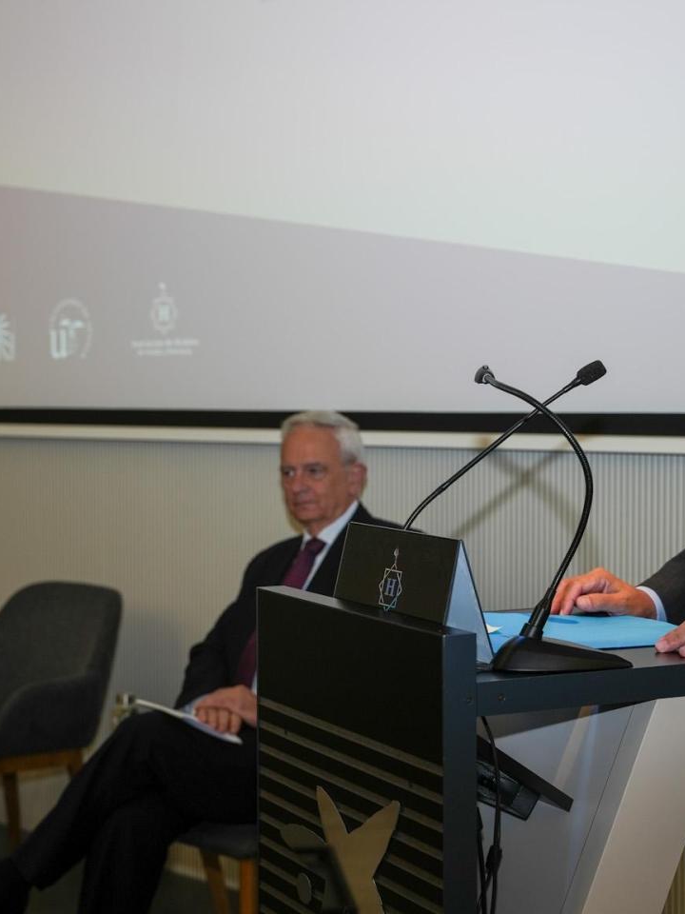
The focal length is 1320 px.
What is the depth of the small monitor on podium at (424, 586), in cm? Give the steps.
Opposite edges: (336, 578), (494, 652)
Real size across the view ≈ 19.2 cm
Size in pixels = √((494 - 336)² + (652 - 578)²) = 174 px
Distance = focal length × real size / size in pixels = 1320 × 19.2 / 174 = 145.7 cm
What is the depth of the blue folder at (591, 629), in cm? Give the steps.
Opposite edges: (486, 626), (672, 629)
Real size across the view ≈ 22.5 cm
Size in pixels = √((672 - 486)² + (629 - 626)²) = 186 px
Distance = focal length × real size / size in pixels = 1320 × 22.5 / 186 = 159.7 cm
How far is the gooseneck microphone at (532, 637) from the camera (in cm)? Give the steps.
Opposite edges: (592, 361), (613, 669)
Real size across the view ≈ 32.2 cm
Size in pixels = √((613 - 592)² + (669 - 361)²) = 309 px
Distance = focal length × real size / size in pixels = 1320 × 32.2 / 309 = 137.6 cm
